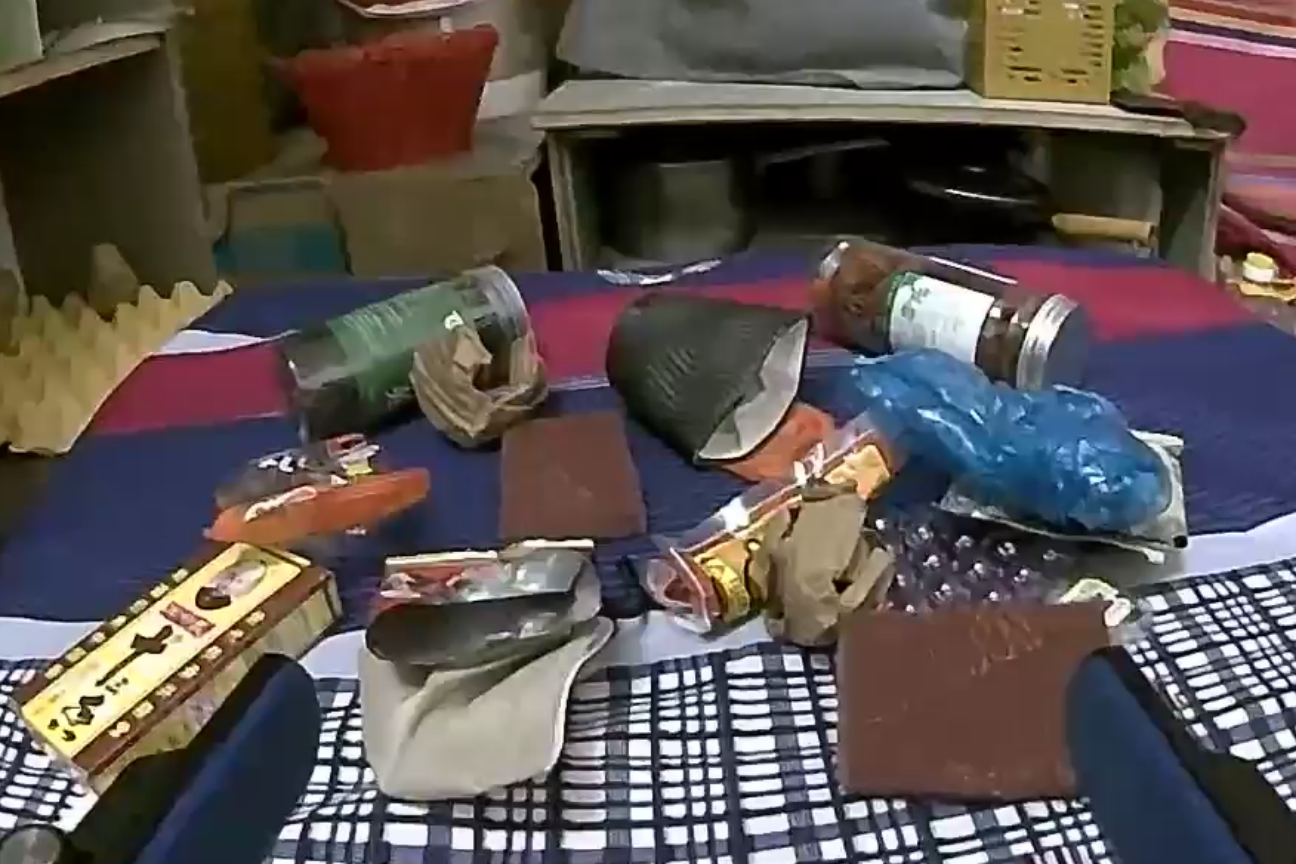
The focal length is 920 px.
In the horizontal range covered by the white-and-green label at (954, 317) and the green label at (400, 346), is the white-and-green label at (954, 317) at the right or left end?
Right.
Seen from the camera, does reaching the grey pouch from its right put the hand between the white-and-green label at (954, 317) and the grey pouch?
Yes.
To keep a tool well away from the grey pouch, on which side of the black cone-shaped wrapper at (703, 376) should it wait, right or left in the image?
Right.
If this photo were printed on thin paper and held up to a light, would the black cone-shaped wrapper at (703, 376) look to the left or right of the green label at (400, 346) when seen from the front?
Right.
